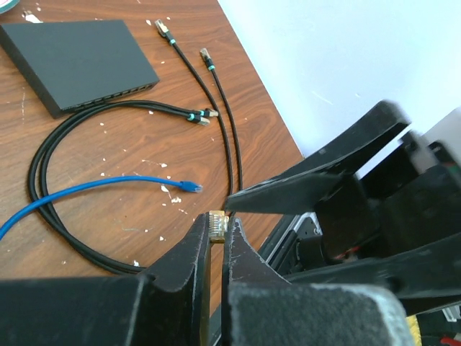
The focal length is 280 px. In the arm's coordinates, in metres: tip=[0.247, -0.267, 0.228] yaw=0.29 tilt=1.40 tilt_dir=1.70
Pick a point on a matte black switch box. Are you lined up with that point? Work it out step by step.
Matte black switch box: at (79, 65)
Going straight down, the gripper lands at: (82, 271)
Error right in the picture ~ -0.068 m
Error up in the picture ~ 0.223 m
Picture right, in the arm's axes = (cos(yaw), sin(yaw)) = (cos(0.29), sin(0.29)) = (0.958, 0.286)
Picture up, in the arm's axes = (-sin(yaw), cos(yaw)) = (-0.286, 0.958)
Move = error right * picture right + error up * picture up = -0.068 * (0.958, 0.286) + 0.223 * (-0.286, 0.958) = (-0.129, 0.194) m
Target = tip + move = (0.247, -0.267) + (-0.129, 0.194) = (0.118, -0.073) m
Distance to move = sqrt((-0.129)**2 + 0.194**2) = 0.233 m
Lined up (within 0.02 m)? 0.233 >= 0.02, so no
